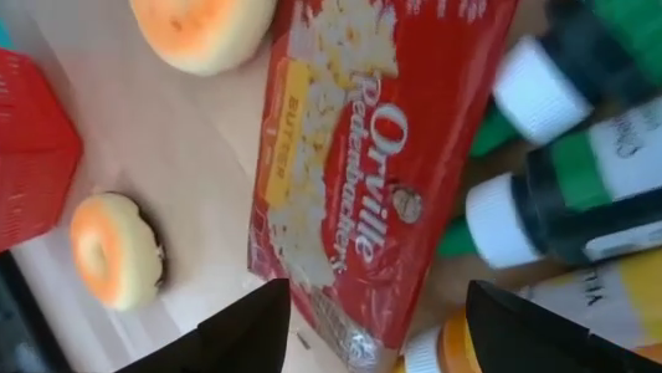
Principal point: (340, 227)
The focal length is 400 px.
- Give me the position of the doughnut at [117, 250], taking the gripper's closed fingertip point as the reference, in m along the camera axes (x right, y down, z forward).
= (-0.152, -0.005, 0.144)
